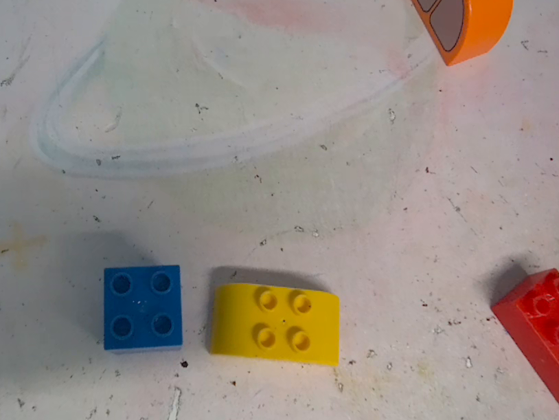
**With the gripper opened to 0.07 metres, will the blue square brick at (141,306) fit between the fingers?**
yes

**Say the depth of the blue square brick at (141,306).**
I'd say 18.9 centimetres.

